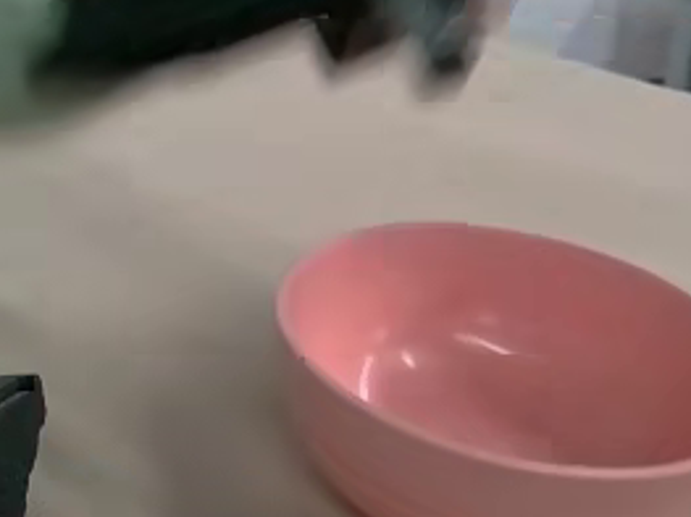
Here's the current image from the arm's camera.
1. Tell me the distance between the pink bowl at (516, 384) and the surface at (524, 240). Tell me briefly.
My estimate is 1.9 inches.
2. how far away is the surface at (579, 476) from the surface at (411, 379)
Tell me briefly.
4.3 inches or so.
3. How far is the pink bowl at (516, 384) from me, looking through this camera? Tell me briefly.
The depth is 13.3 inches.
